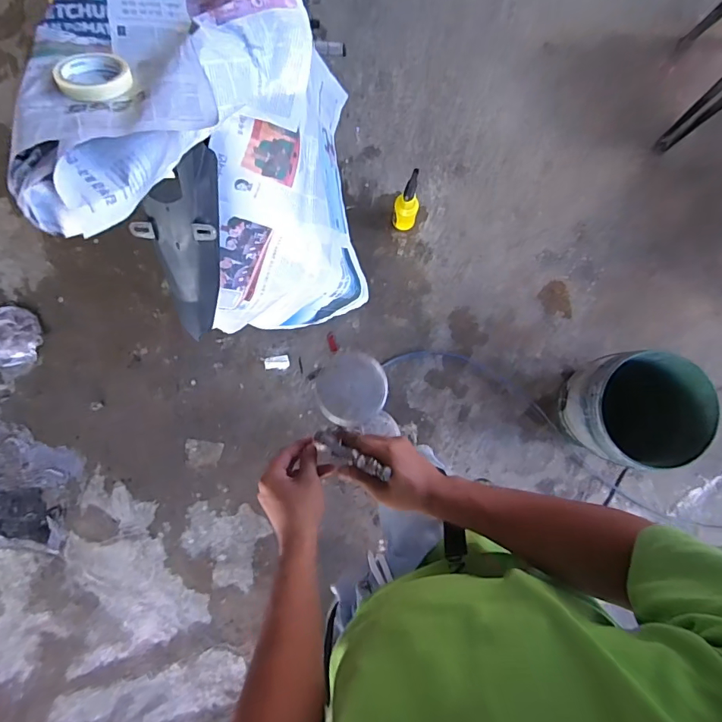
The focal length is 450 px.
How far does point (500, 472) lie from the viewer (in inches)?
57.44

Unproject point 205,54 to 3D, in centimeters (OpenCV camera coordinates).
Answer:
(-23.0, -45.2, 66.2)

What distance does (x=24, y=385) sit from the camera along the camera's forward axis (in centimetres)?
151.8

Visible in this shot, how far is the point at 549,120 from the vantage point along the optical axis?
160.2cm

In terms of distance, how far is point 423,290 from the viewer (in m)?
1.533

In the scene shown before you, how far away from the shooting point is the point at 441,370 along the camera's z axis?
1479mm

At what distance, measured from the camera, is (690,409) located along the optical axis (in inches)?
45.94

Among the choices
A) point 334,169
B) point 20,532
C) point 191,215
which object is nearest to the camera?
point 191,215

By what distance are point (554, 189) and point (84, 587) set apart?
2082mm

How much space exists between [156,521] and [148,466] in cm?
18.1

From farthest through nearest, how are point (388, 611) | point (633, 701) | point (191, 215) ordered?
point (191, 215) > point (388, 611) > point (633, 701)

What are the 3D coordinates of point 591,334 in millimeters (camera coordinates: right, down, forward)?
(787, -89, 1534)

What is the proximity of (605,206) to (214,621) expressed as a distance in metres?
2.001

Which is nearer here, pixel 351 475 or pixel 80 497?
pixel 351 475

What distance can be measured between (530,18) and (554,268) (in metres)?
1.000

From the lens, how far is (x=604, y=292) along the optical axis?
154.1 centimetres

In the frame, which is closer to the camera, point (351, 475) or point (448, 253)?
point (351, 475)

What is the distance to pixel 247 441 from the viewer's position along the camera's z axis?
1.524 metres

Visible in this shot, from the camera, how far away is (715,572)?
0.304 metres

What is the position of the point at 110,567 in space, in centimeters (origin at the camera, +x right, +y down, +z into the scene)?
(-80.5, 66.3, 144.1)

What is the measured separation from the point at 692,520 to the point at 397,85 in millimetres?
1821

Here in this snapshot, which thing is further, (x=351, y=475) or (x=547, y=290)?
(x=547, y=290)

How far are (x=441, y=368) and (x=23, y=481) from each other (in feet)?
4.724
